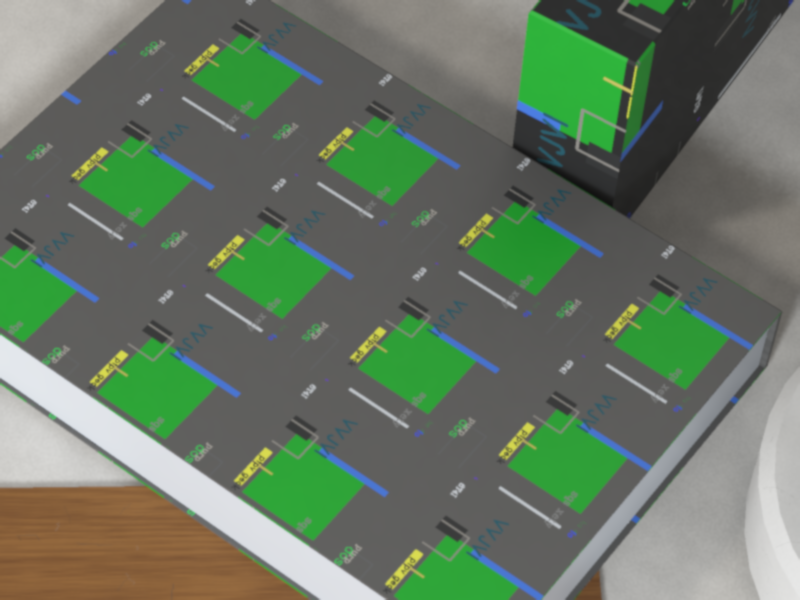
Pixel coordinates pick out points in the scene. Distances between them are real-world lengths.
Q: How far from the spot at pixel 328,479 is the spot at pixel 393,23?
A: 8.0 inches
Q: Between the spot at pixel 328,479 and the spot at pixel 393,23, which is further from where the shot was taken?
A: The spot at pixel 393,23
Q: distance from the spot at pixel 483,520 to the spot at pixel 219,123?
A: 6.4 inches
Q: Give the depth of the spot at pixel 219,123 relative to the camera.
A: 32.8 inches
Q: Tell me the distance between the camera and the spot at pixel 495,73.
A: 35.1 inches
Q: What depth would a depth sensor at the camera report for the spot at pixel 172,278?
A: 31.5 inches
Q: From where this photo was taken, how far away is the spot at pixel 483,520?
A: 29.7 inches
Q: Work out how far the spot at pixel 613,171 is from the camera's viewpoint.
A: 32.2 inches
